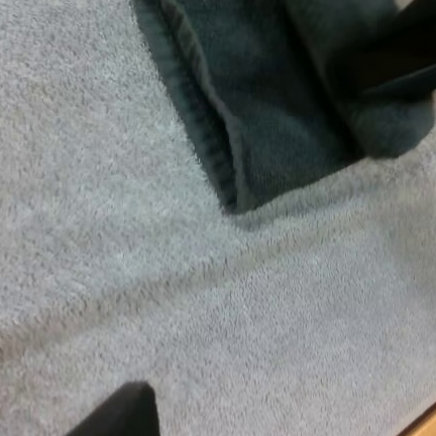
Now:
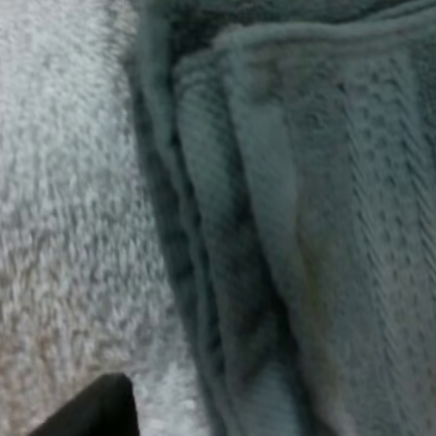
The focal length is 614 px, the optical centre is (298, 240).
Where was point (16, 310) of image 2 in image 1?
[98, 84]
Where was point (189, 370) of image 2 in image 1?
[181, 125]
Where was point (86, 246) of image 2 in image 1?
[122, 62]
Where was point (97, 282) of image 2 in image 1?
[130, 78]
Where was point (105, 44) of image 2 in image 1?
out of view
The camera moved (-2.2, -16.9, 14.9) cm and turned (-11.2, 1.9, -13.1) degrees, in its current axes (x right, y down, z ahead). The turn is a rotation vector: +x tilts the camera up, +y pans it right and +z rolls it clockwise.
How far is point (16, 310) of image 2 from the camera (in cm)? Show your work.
Same point in image 1: (98, 84)
Lens distortion: small
With the camera's turn undone = (98, 84) rotated by (11.2, -1.9, 13.1) degrees = (117, -103)
Shift in y = -103 - 310 = -413 px
Pixels from centre = -103 - 240 = -343 px
Depth = (focal length × move down - pixels from centre × move ahead) / shift = (614 × (-16.9) - (-343) × 14.9) / (-413) = (-10376.6 - (-5110.7)) / (-413) = -5265.9 / (-413) = 12.8 cm
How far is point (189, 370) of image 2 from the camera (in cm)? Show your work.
Same point in image 1: (181, 125)
Lens distortion: small
With the camera's turn undone = (181, 125) rotated by (11.2, -1.9, 13.1) degrees = (197, -34)
Shift in y = -34 - 370 = -404 px
Pixels from centre = -34 - 240 = -274 px
Depth = (focal length × move down - pixels from centre × move ahead) / shift = (614 × (-16.9) - (-274) × 14.9) / (-404) = (-10376.6 - (-4082.6)) / (-404) = -6294 / (-404) = 15.6 cm
